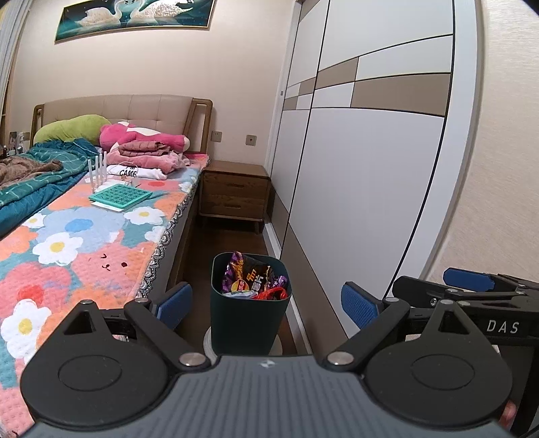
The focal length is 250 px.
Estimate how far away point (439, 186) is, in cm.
36.0
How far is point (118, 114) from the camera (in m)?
1.513
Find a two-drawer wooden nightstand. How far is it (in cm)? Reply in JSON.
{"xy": [234, 190], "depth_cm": 168.1}
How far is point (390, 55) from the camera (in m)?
0.503
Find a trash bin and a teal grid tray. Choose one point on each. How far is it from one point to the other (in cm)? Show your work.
Trash bin: pixel (244, 326), depth ≈ 63.8 cm
Teal grid tray: pixel (122, 196), depth ≈ 89.2 cm
Offset in the image plane ≈ 65.2 cm
Depth offset = 89.2 - 63.8 = 25.4 cm
Total distance = √(offset in the image plane² + depth offset²) = √(65.2² + 25.4²) = 70.0 cm
